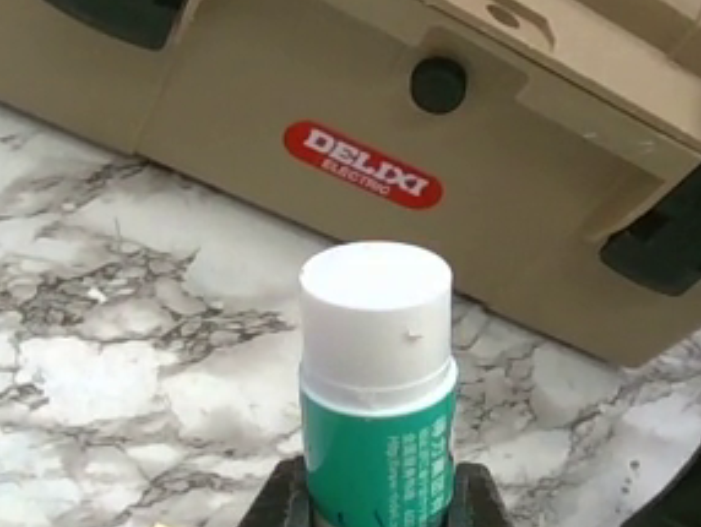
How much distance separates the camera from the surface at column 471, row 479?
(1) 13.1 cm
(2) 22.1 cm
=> (1) 13.1 cm
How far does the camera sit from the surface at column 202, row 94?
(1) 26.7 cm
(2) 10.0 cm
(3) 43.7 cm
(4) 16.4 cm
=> (3) 43.7 cm
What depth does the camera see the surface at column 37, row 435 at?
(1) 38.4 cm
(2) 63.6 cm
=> (1) 38.4 cm
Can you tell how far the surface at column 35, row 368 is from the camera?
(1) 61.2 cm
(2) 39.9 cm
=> (2) 39.9 cm
